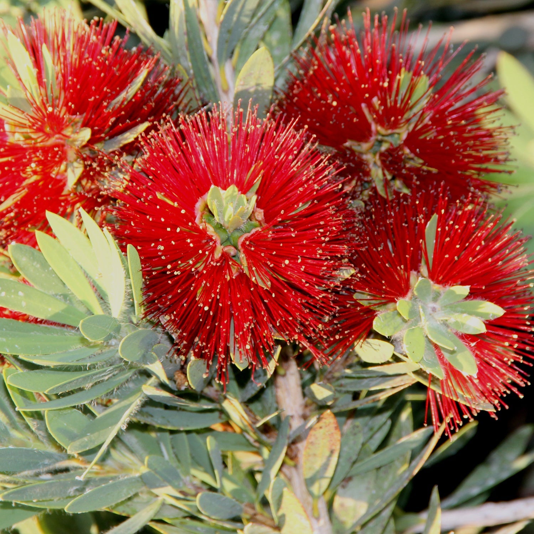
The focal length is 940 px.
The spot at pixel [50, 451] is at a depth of 23.4 cm.
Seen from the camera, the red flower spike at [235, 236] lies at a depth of 22.2 cm.
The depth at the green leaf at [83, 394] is 21.8 cm.
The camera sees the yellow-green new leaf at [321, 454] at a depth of 24.2 cm.
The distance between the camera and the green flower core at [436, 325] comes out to 22.3 cm.
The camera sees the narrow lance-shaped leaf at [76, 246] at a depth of 21.6 cm.
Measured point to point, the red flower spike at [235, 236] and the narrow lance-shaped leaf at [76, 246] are 3.7 cm apart.
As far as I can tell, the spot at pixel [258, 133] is 22.5 cm from the camera.
